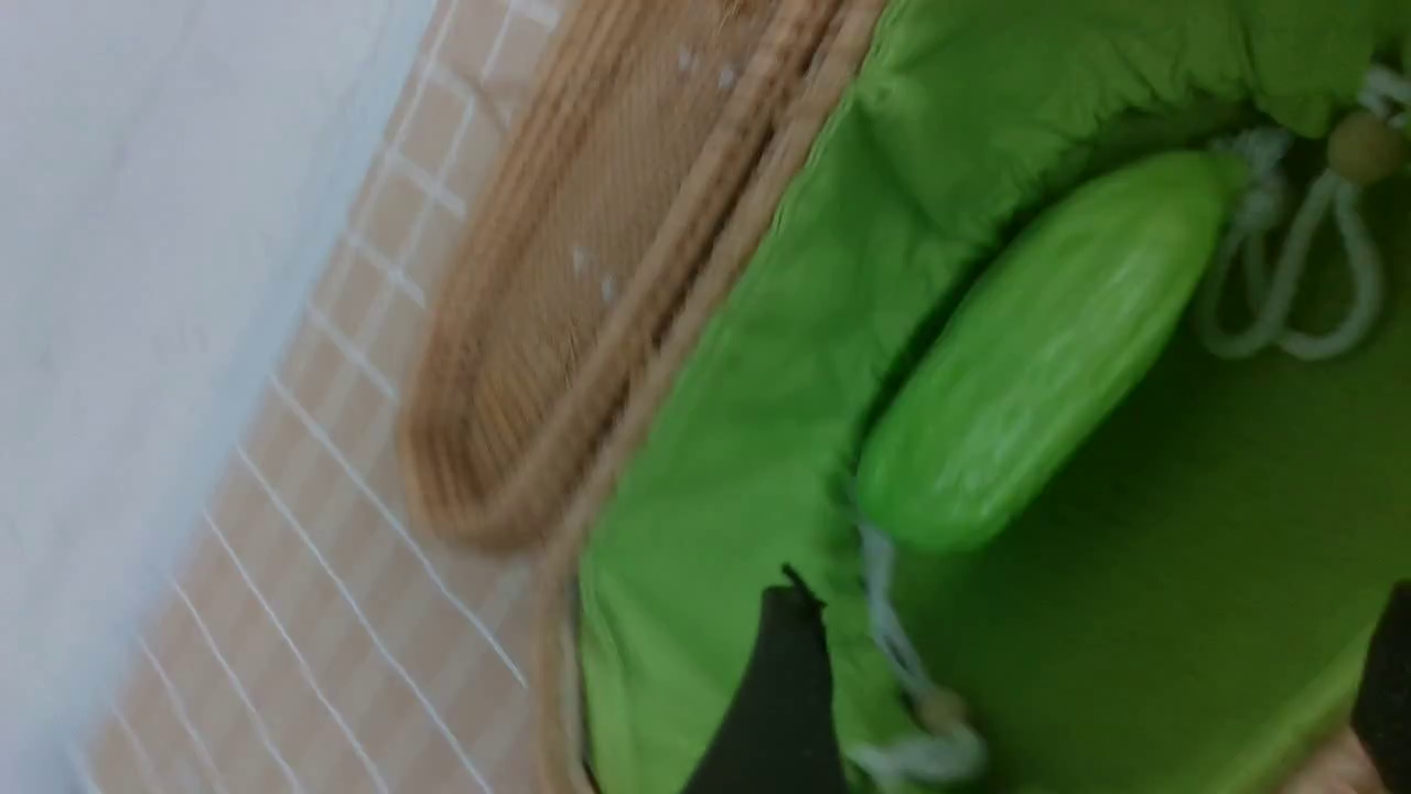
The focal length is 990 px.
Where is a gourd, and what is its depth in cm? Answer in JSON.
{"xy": [1037, 353], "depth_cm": 22.6}
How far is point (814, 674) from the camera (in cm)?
9.4
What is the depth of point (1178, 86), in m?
0.225
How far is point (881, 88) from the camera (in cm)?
20.0
